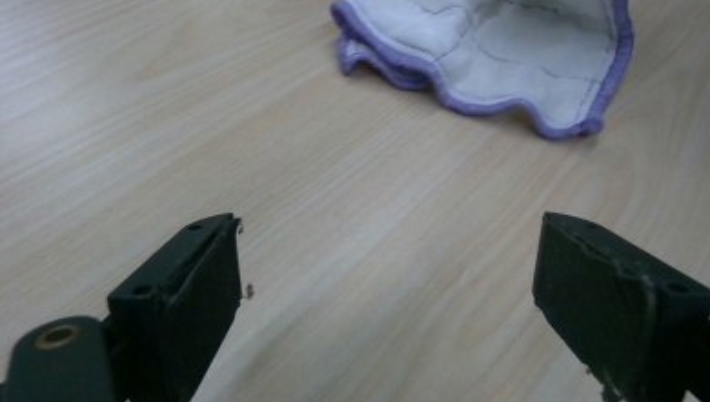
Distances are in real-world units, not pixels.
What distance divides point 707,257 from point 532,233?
2.68 inches

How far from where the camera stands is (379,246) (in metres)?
0.139

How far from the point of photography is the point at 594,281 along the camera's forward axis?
73 millimetres

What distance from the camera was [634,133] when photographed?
0.605 feet

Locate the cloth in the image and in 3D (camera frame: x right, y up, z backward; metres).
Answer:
(497,50), at (0.076, 0.080, -0.208)

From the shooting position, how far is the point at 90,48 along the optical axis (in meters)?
0.185

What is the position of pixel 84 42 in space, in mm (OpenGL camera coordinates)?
(-129, 76, -187)

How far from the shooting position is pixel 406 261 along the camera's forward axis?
0.137m

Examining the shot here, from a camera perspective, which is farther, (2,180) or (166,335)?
(2,180)

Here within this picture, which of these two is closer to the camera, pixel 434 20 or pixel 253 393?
pixel 253 393

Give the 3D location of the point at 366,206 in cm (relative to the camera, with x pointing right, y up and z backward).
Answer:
(0.5, -0.2, -14.8)

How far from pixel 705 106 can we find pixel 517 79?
0.099 metres

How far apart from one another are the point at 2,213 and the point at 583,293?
17.5 cm

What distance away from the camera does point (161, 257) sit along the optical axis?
0.073m

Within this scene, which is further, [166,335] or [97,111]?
[97,111]

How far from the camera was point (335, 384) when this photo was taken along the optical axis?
11.2 centimetres

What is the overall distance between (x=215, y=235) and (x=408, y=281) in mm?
71

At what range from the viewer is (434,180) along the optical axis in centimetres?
15.8
